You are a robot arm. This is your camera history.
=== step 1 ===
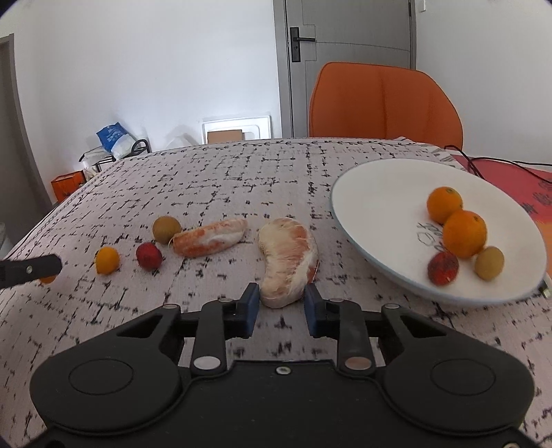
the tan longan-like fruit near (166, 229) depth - 22.0 centimetres
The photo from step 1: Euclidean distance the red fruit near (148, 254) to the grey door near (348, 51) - 161.4 centimetres
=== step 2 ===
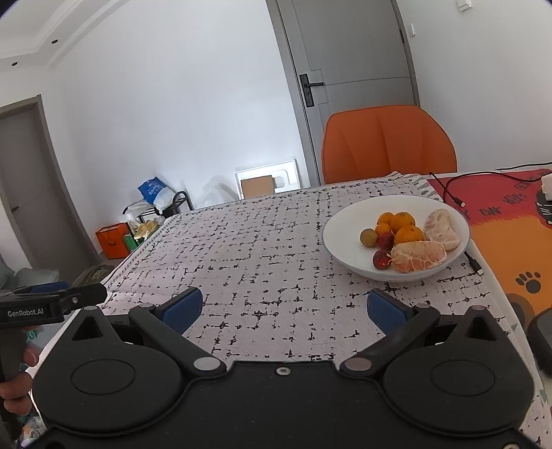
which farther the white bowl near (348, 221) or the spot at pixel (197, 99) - the spot at pixel (197, 99)
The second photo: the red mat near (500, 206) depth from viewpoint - 36.0 centimetres
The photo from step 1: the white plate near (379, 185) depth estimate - 24.7 centimetres
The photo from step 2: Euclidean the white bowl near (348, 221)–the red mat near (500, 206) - 31.4 centimetres
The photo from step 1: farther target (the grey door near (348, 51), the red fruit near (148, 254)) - the grey door
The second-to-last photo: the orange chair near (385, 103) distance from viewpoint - 64.9 centimetres
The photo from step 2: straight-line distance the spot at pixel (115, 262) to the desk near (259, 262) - 250.9 centimetres
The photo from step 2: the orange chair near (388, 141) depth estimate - 80.2 centimetres
